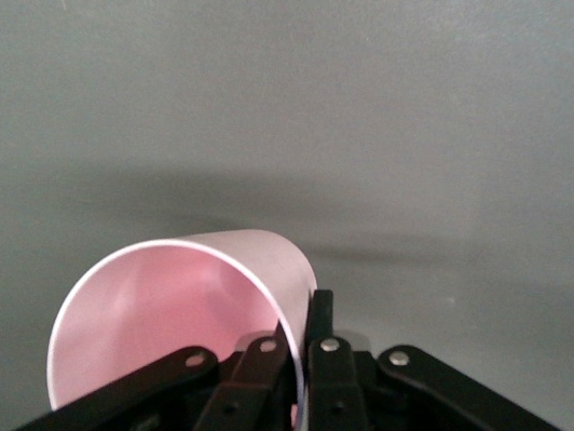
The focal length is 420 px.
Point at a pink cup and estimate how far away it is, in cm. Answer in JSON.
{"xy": [210, 290], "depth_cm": 21.3}
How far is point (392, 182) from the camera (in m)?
0.268
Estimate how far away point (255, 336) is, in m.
0.215
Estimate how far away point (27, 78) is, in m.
0.260
